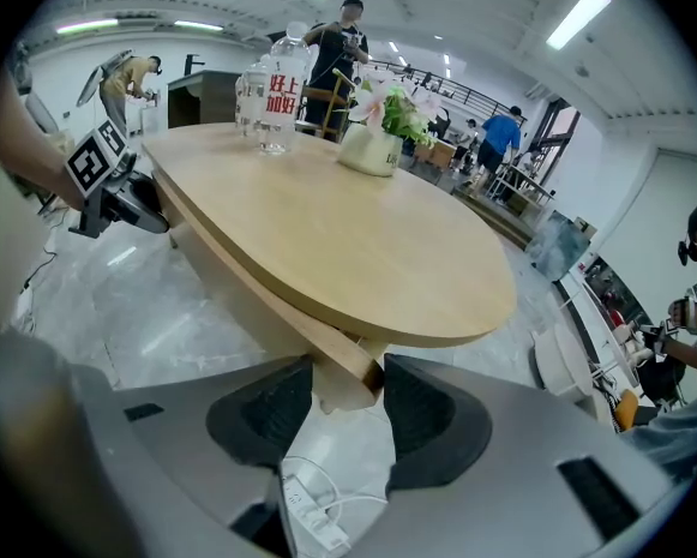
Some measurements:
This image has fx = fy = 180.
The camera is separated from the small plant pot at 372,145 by 25.8 centimeters.
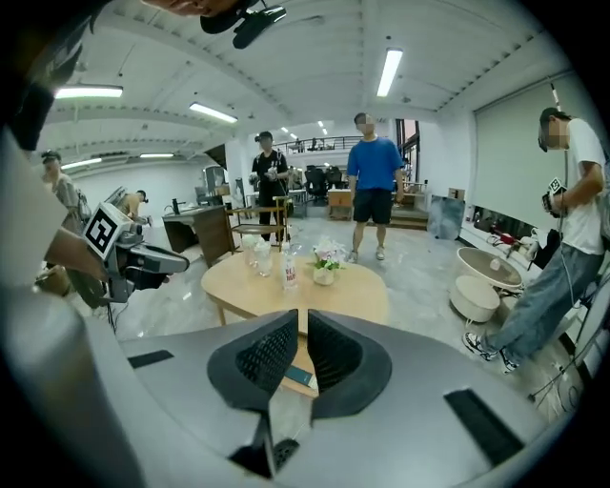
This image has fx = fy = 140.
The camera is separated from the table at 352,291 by 60.9 centimeters.
